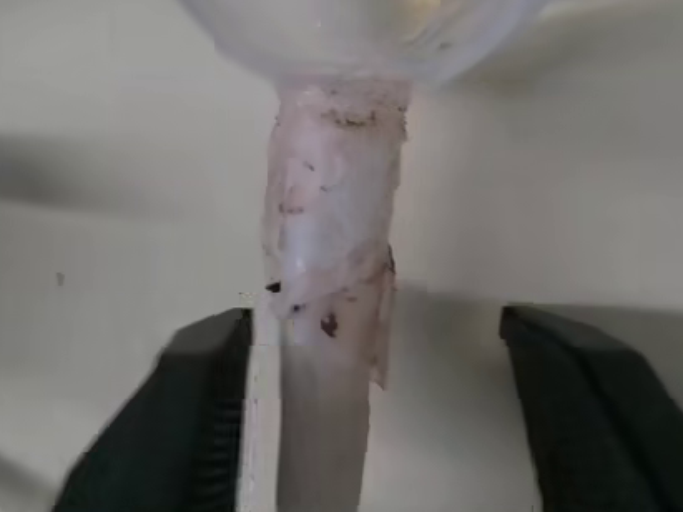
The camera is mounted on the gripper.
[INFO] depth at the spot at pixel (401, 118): 9.5cm
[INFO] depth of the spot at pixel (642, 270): 10.2cm
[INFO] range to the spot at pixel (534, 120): 10.9cm
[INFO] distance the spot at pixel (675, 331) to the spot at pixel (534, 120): 3.9cm
